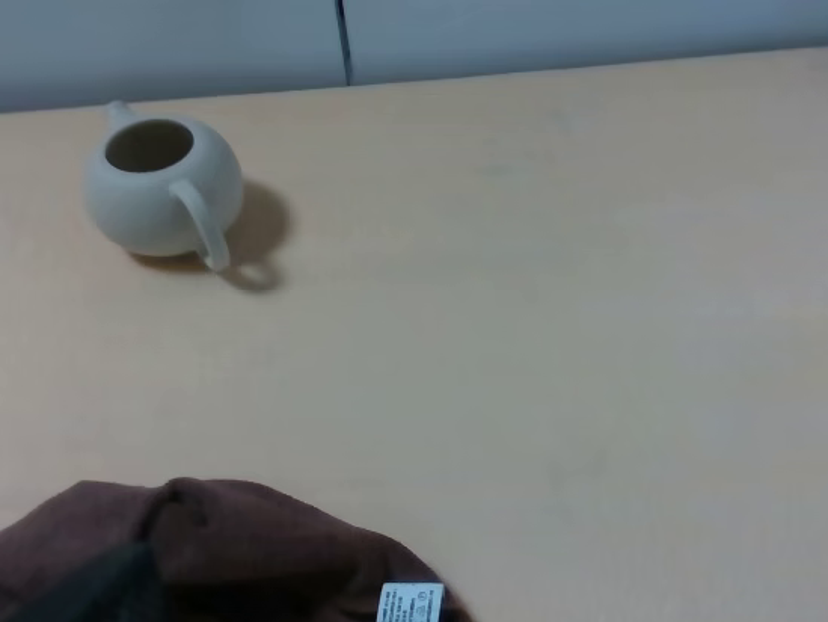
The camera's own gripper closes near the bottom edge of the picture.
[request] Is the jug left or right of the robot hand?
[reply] left
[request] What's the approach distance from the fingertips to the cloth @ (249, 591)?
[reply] 0.210 metres
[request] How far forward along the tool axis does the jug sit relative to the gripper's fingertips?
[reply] 0.401 metres
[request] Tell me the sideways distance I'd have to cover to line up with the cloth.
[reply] left: 0.091 metres
